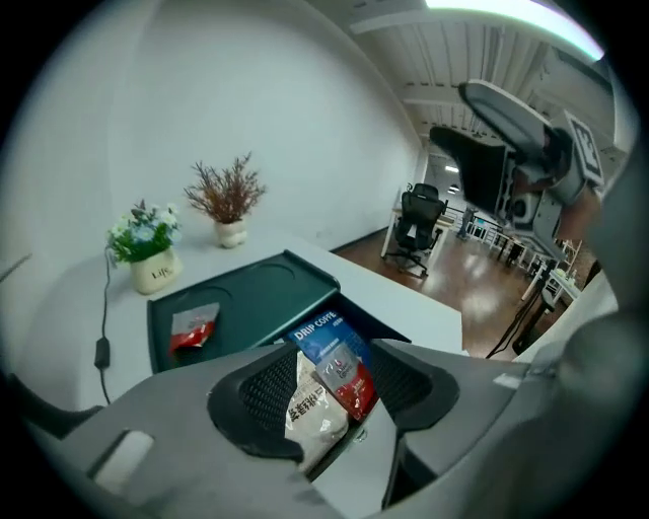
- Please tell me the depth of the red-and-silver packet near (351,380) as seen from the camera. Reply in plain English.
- From the viewpoint of this photo, the red-and-silver packet near (351,380) is 0.137 m away.
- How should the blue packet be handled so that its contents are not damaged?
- It should be gripped gently by its edges, without crushing or puncturing it.
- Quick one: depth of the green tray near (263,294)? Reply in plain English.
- The z-distance from the camera to the green tray near (263,294) is 0.191 m.
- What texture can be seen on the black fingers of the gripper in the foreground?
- The black fingers have a fine, mesh-like grid texture.
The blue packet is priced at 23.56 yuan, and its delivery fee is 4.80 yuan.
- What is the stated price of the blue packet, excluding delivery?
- The stated price of the blue packet is 23.56 yuan.
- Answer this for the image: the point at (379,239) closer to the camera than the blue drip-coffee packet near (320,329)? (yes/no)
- no
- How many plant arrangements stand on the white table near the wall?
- Two arrangements
